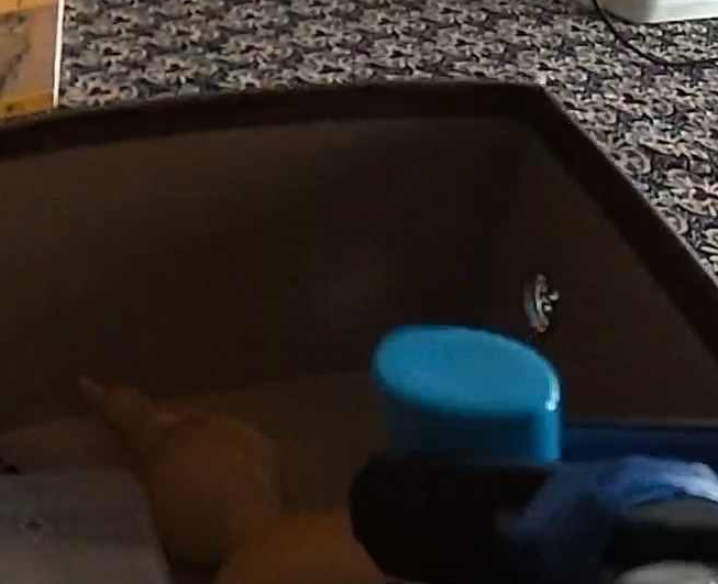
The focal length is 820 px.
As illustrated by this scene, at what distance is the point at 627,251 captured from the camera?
0.619 feet

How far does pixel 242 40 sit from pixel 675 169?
0.261 m

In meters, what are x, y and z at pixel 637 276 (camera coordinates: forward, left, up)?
(0.185, -0.065, 0.004)

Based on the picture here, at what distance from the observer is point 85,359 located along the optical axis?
0.782ft

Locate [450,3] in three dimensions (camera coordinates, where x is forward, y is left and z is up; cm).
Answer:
(53.5, -5.5, 19.8)

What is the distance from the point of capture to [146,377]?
25.0cm

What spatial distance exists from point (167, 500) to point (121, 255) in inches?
2.68

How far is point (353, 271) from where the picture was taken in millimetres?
246

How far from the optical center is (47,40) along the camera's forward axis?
1.457ft

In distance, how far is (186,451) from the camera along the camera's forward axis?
20.0 centimetres

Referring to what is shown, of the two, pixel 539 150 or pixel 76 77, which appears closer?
pixel 539 150

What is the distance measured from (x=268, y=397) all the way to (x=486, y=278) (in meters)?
0.079

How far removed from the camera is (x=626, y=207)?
0.189m

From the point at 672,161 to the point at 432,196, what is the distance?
0.725 ft

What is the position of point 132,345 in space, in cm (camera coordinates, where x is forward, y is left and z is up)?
(24.0, 6.9, -1.5)

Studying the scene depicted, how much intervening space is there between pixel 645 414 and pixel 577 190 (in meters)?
0.061

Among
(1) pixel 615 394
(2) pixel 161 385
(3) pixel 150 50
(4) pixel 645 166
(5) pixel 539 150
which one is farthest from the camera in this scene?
(3) pixel 150 50

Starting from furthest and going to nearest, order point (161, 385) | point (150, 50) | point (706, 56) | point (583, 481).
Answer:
1. point (706, 56)
2. point (150, 50)
3. point (161, 385)
4. point (583, 481)

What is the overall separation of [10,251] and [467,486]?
160 millimetres

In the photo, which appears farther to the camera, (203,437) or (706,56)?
(706,56)

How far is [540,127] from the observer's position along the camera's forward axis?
0.219m

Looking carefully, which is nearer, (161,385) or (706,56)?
(161,385)

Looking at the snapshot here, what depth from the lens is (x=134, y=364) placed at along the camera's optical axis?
0.245 m
